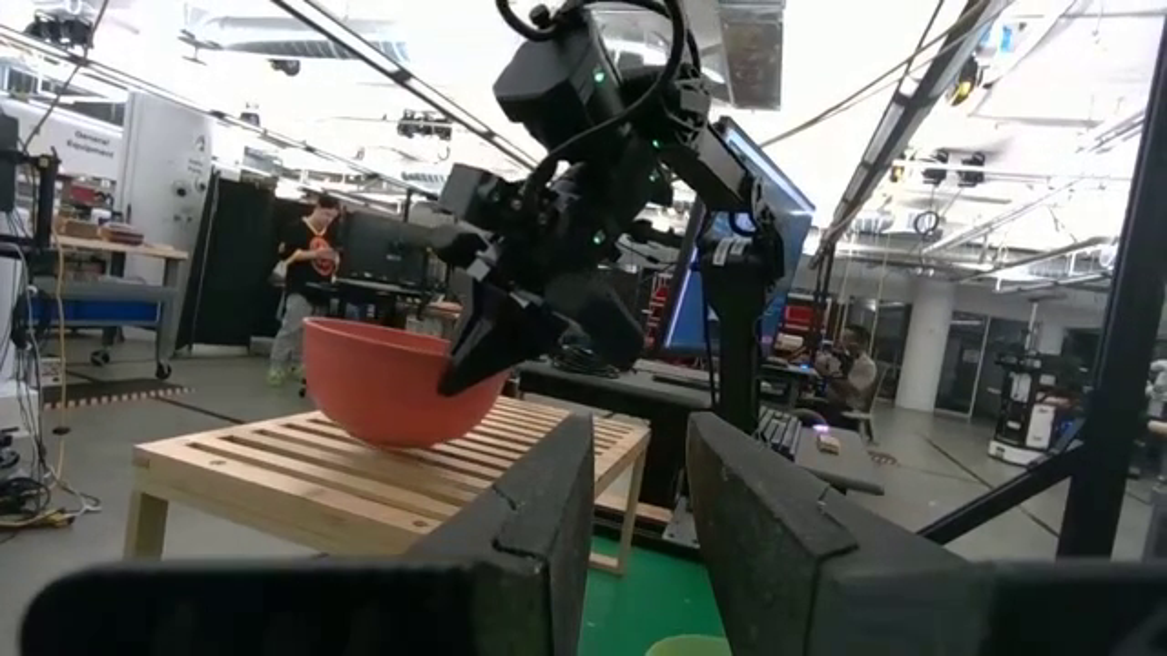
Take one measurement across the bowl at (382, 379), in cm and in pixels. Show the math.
Actual span ~ 12.0 cm
Edges: (304, 370), (490, 408)
Span in the image = sqrt((490 - 304)**2 + (408 - 370)**2) = 190 px
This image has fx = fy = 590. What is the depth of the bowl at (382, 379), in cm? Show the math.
Depth = focal length * actual span / span in the image = 590 * 12.0 / 190 = 37.3 cm
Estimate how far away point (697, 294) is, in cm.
109.5
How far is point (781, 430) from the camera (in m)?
1.275
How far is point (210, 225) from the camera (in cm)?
493.4
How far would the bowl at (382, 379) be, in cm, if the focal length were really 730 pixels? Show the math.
Depth = focal length * actual span / span in the image = 730 * 12.0 / 190 = 46.1 cm
